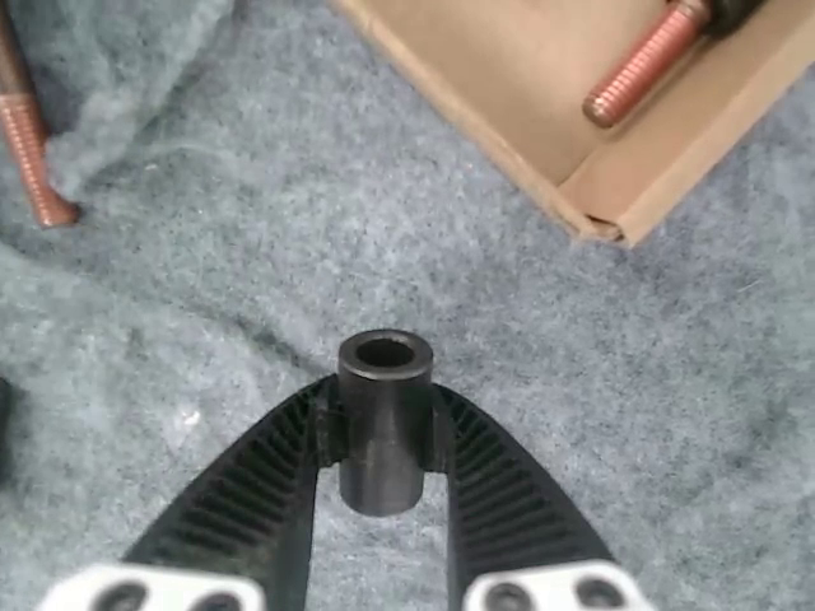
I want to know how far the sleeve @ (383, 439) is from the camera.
Roughly 11.4 cm.

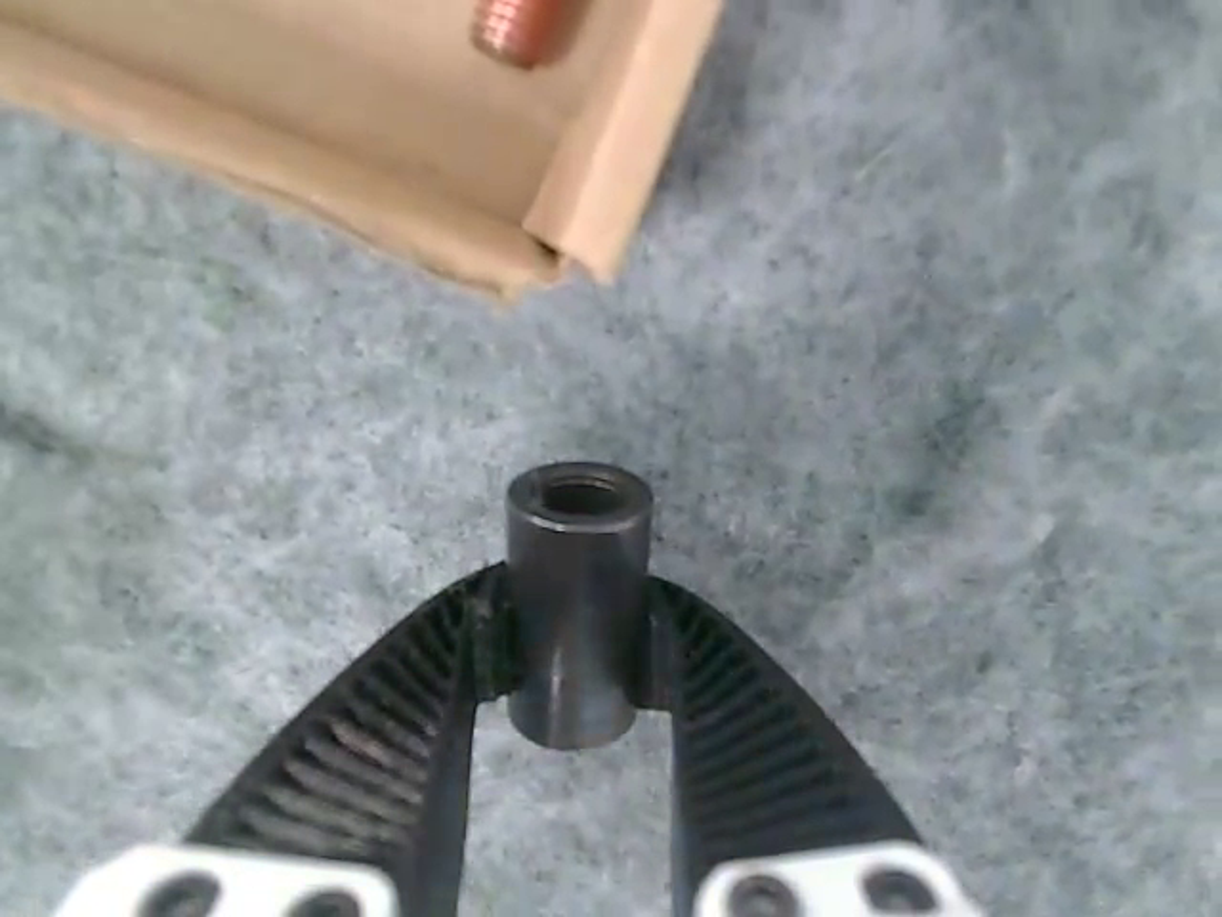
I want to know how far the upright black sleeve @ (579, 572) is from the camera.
Roughly 10.5 cm.

